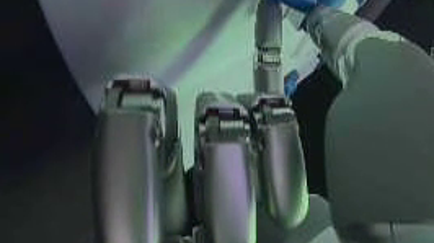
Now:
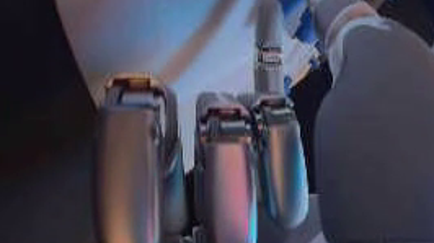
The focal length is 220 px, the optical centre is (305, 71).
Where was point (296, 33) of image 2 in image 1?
[301, 25]
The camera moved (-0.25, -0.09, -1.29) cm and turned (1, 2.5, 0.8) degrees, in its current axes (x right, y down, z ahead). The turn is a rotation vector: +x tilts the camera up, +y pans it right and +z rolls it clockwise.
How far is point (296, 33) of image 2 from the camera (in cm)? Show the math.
Match in image 1: (301, 25)
Lens distortion: too large to triangulate
Depth by eye: about 18.7 cm
